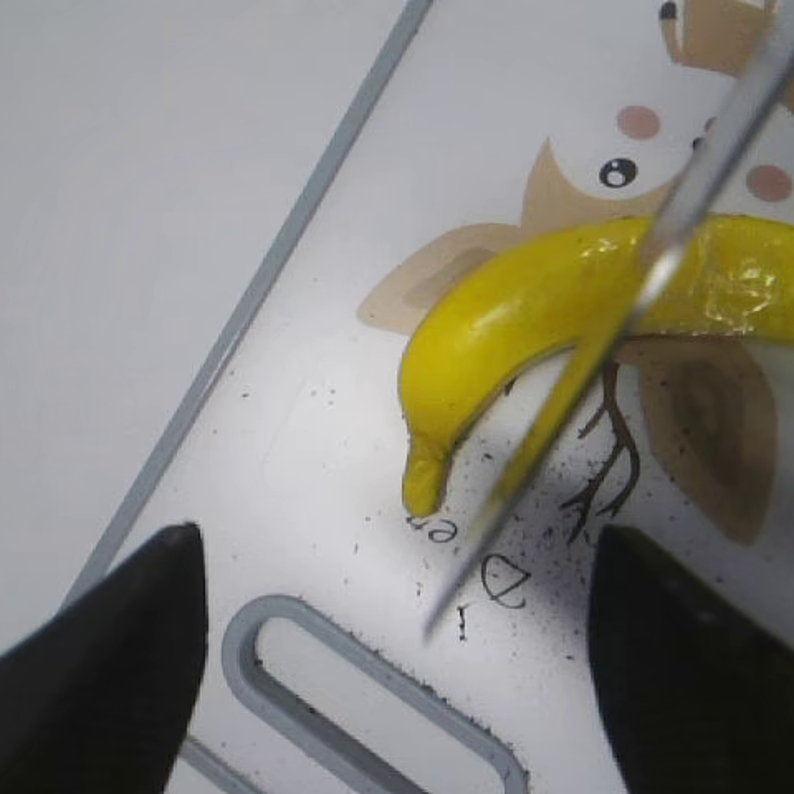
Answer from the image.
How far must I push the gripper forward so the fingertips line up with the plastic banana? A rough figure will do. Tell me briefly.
The plastic banana is 4 inches ahead.
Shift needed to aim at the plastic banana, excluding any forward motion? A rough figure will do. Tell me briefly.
Shift 4 inches to the right and 1 inch up.
